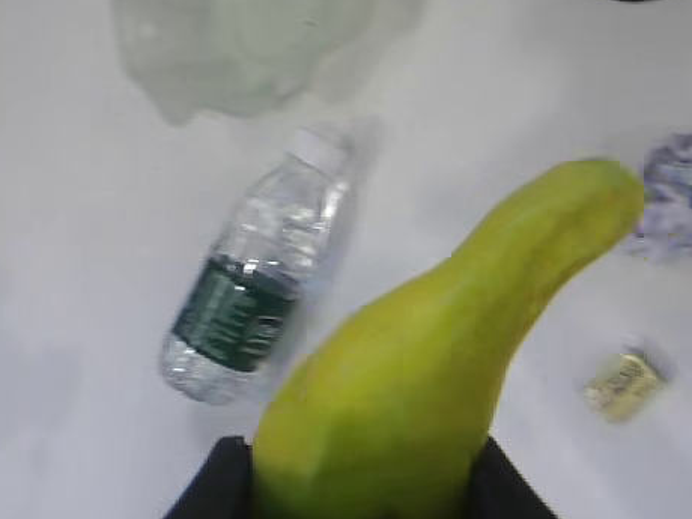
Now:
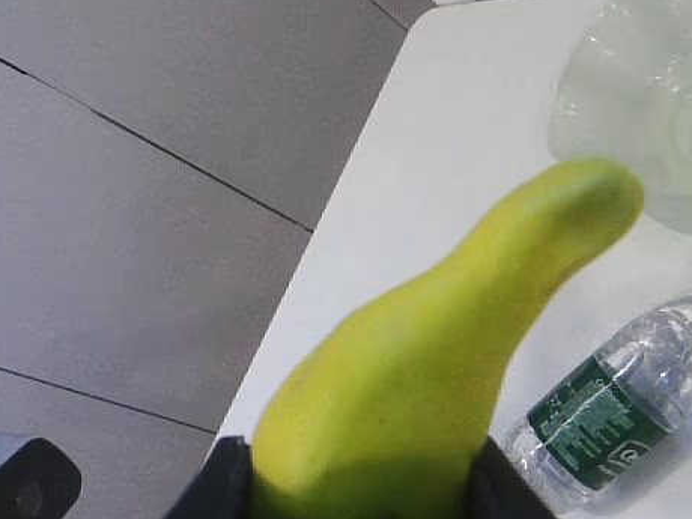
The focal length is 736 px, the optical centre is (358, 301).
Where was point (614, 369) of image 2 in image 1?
[229, 258]
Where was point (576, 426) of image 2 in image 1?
[211, 320]
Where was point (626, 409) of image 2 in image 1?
[245, 290]
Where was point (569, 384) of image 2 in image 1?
[197, 286]
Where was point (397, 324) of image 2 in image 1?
moved
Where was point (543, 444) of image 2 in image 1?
[192, 348]
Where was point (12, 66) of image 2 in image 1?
out of view
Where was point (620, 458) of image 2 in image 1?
[258, 335]
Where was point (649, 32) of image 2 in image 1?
out of view
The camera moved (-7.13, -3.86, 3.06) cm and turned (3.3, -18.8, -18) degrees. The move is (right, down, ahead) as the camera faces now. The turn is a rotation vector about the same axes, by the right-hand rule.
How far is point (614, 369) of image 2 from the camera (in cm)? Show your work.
In image 1: (229, 258)
Lens distortion: small
Without the rotation = (229, 258) rotated by (-3.3, 18.8, 18) degrees = (482, 300)
Disparity in x = 482 - 614 = -132 px
Pixels from centre = 482 - 358 = 124 px
Depth = (focal length * move right - pixels from centre * move ahead) / disparity = (736 * (-7.13) - 124 * 3.06) / (-132) = (-5247.68 - 379.44) / (-132) = -5627.12 / (-132) = 42.6 cm
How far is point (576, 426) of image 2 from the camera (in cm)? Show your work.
In image 1: (211, 320)
Lens distortion: small
Without the rotation = (211, 320) rotated by (-3.3, 18.8, 18) degrees = (446, 353)
Disparity in x = 446 - 576 = -130 px
Pixels from centre = 446 - 358 = 88 px
Depth = (focal length * move right - pixels from centre * move ahead) / disparity = (736 * (-7.13) - 88 * 3.06) / (-130) = (-5247.68 - 269.28) / (-130) = -5516.96 / (-130) = 42.4 cm
